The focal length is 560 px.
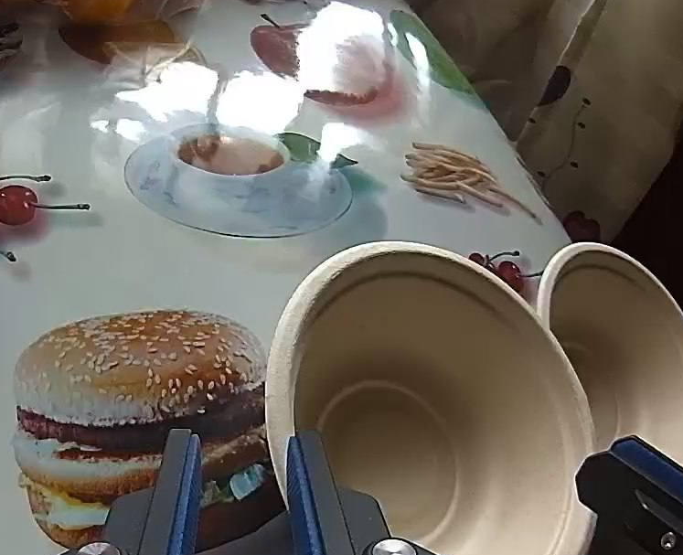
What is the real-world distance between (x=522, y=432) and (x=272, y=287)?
0.114 m

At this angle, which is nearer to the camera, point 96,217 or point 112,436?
point 112,436

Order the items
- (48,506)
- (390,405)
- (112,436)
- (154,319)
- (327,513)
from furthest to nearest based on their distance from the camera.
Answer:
(390,405), (154,319), (112,436), (48,506), (327,513)

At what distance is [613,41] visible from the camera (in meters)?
0.428

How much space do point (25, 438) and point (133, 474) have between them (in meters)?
0.035

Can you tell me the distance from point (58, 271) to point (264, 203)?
0.097m

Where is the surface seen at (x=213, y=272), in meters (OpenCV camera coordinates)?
(-0.048, -0.002, 0.209)

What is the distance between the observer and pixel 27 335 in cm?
15.8

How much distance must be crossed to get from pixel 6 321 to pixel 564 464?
0.201 m

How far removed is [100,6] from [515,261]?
257 mm

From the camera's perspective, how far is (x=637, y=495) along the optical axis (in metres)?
0.145

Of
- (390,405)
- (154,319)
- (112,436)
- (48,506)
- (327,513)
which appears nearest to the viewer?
(327,513)

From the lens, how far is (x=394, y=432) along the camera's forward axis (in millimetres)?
207

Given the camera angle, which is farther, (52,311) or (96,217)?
(96,217)

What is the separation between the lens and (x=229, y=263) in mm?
216

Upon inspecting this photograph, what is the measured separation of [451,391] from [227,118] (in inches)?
6.43

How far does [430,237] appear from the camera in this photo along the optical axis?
0.287m

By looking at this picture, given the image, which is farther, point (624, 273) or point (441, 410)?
point (624, 273)

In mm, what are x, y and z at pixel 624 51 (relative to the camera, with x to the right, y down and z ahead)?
(260, -199, 430)

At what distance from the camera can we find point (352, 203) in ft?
0.893

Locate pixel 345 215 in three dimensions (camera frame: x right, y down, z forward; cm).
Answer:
(0.2, -2.9, 26.5)

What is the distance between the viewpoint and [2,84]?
0.674 feet

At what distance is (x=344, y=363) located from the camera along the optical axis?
196 mm
